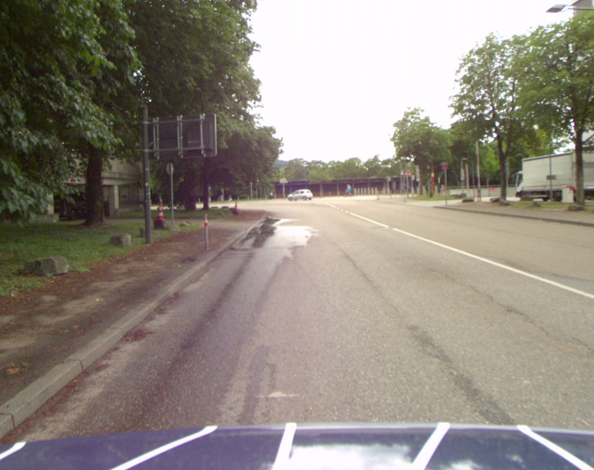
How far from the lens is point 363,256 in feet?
39.4

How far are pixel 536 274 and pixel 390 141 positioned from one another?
154ft

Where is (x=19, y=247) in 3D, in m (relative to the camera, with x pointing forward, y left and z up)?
(12.40, 7.67, -0.31)

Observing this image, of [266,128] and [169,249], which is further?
[266,128]

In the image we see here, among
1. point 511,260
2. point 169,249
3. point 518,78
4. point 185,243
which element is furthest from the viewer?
point 518,78

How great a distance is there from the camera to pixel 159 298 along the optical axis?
7315mm

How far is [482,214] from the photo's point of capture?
2415 centimetres

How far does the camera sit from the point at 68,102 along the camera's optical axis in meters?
8.14

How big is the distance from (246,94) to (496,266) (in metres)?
13.3

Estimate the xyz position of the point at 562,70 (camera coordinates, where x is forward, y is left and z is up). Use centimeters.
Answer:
(2058, -1232, 767)

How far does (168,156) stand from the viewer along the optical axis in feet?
46.2

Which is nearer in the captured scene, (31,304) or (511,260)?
(31,304)

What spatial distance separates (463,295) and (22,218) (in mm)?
6988

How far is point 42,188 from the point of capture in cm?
784

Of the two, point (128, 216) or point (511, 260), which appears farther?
point (128, 216)

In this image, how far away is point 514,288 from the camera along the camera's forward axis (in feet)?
25.5

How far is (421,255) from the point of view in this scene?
38.8 ft

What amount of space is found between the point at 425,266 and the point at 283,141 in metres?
24.7

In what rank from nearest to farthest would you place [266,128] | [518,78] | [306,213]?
[518,78], [266,128], [306,213]

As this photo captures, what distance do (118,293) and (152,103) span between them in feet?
38.4

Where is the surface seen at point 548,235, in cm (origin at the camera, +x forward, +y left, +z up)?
(1451, -794, 2)

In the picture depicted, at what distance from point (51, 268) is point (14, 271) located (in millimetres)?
1434

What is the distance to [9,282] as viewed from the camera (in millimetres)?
8198
